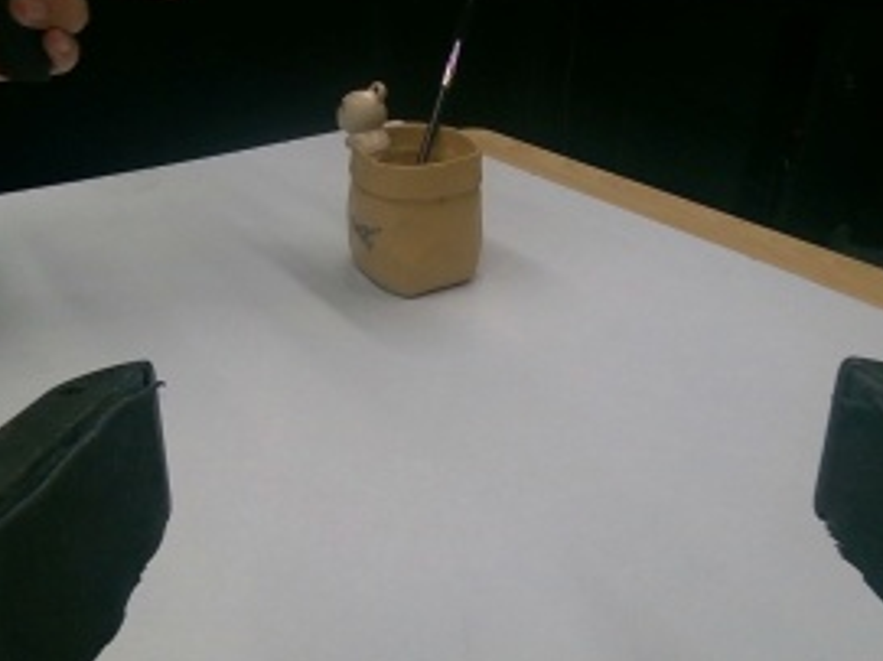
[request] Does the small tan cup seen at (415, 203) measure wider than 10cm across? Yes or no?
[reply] No
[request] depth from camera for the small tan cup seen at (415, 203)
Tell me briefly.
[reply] The distance between the lens and the small tan cup seen at (415, 203) is 37.0cm.
